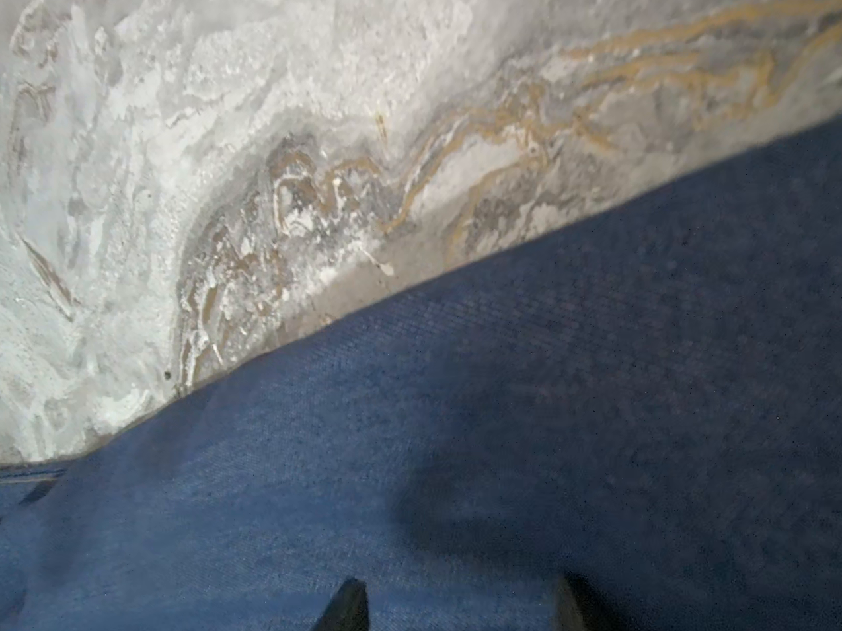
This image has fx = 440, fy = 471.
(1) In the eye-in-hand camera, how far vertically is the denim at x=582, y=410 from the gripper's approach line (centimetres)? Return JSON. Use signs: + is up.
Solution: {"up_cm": 3.9}
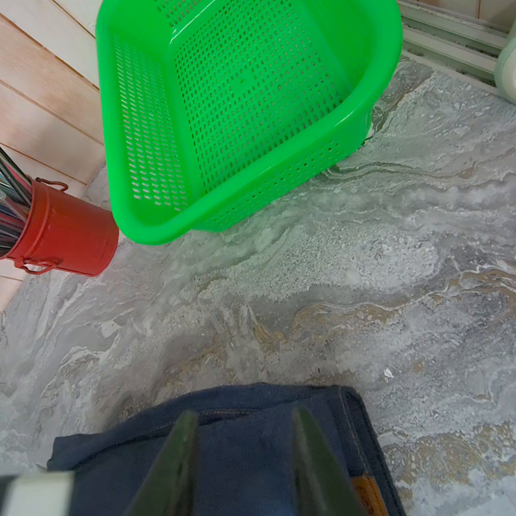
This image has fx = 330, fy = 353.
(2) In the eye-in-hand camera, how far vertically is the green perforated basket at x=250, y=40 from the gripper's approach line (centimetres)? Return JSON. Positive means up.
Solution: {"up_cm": 11.0}
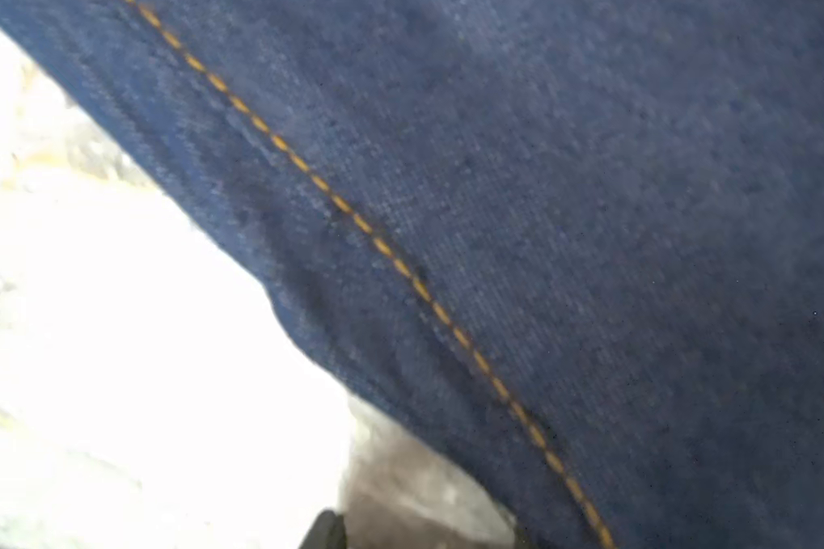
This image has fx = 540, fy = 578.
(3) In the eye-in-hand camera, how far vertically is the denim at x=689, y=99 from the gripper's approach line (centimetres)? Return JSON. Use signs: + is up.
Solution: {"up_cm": 6.9}
